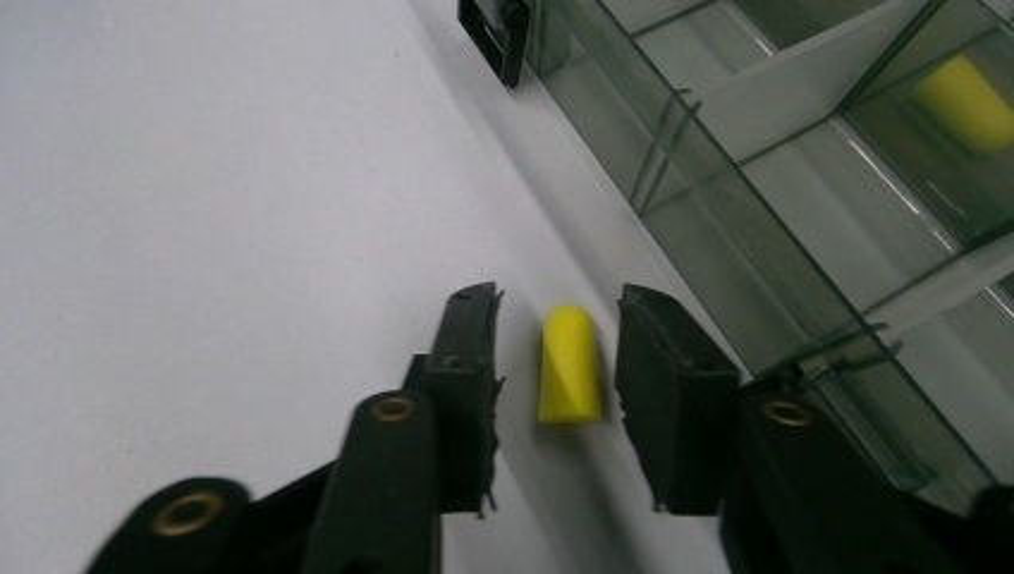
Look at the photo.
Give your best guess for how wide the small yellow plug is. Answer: about 0.5 in
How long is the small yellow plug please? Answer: about 1.0 in
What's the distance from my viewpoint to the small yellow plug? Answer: about 4.1 in
